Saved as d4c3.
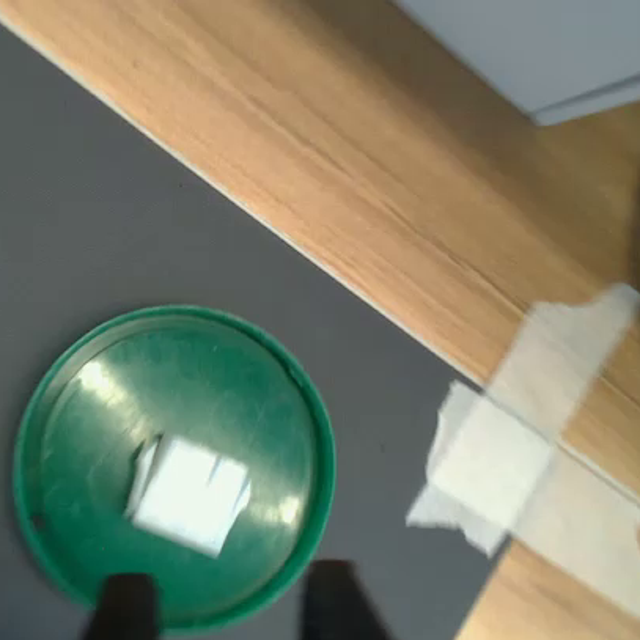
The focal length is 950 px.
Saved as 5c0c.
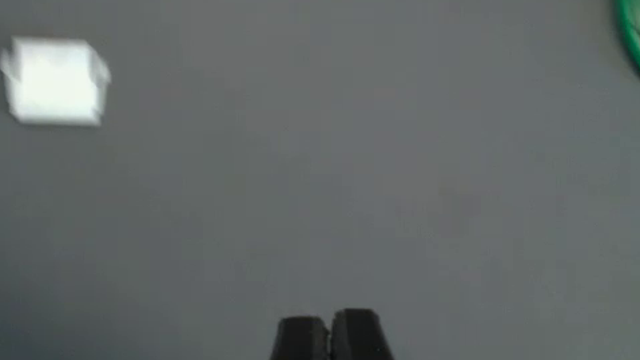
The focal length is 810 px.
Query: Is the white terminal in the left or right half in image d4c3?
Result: Left
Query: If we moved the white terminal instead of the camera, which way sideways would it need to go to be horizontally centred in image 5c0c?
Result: Right
